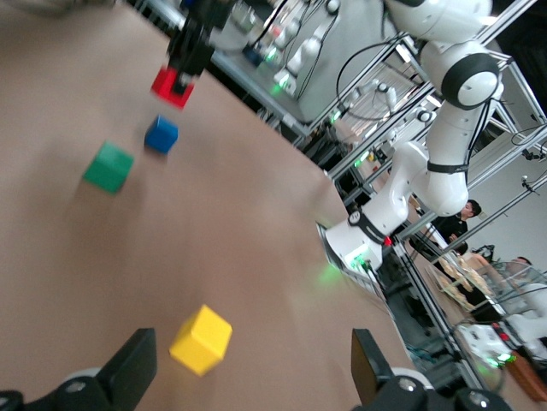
Q1. Is the blue block near x=160, y=134 skinnier than 0.1 m?
A1. yes

Q2. With respect to the camera, is the yellow cube near x=201, y=339 moved farther or closer when it's brought to the blue block near x=160, y=134?
A2. farther

Q3. Would the blue block near x=160, y=134 need to be nudged right or left to be horizontally centred in the image?
A3. right

Q4. camera fixed. does the red block near x=171, y=85 move left or right to get centred horizontally?
A4. right

